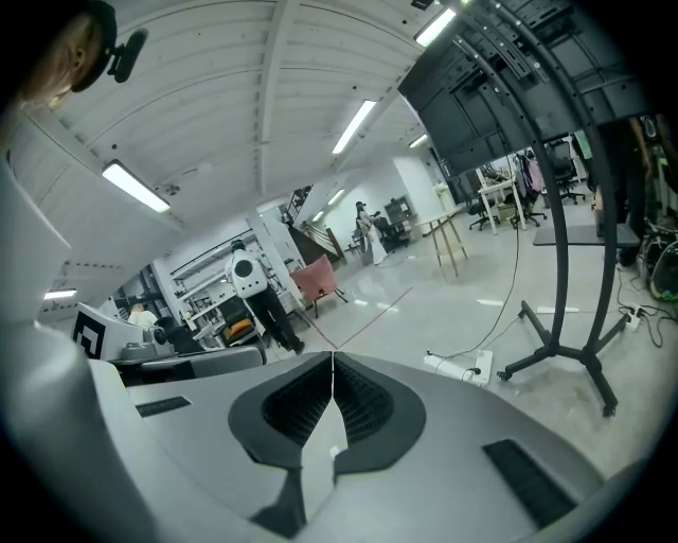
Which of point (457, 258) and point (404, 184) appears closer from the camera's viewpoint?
point (457, 258)

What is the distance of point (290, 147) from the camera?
238.3 cm

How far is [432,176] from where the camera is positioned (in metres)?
4.205

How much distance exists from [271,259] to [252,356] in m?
3.505

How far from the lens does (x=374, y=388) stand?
2.73 inches

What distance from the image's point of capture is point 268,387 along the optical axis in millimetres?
65

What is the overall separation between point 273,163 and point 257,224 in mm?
1309

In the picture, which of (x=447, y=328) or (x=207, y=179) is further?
(x=207, y=179)

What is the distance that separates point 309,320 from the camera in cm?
255.7

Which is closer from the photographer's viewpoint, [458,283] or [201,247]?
[458,283]

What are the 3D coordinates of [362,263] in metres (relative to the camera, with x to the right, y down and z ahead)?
(0.744, -0.212, 4.239)

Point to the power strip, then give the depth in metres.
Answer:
(462, 371), 0.681 metres

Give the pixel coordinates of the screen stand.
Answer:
(561,297)

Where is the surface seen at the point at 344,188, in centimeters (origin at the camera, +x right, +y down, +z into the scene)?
(29.8, -252.8, 453.8)

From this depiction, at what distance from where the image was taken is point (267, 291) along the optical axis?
5.378 ft

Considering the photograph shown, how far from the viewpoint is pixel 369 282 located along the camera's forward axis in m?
2.947

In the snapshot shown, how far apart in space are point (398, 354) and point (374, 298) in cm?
115.8

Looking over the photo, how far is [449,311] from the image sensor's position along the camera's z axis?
3.931 feet

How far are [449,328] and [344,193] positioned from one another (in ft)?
14.949
